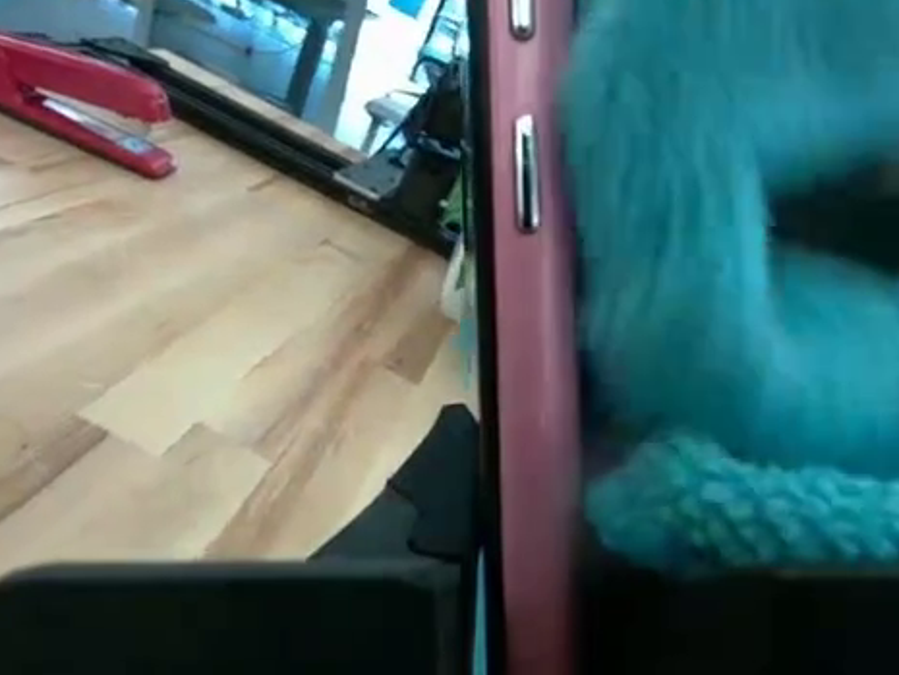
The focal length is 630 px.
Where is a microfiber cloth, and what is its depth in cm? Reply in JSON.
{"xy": [803, 383], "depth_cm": 6.7}
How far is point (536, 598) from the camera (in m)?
0.063
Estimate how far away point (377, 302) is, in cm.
48.5
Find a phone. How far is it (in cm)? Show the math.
Location: (519, 8)
Edge pixels: (478, 327), (573, 326)
Apparent span = √((573 − 478)² + (327 − 326)²) = 95 px
Real span ≈ 1.0 cm
Distance from the camera = focal length × real span ÷ apparent span = 630 × 1.0 ÷ 95 = 6.6 cm
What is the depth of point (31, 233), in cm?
37.5
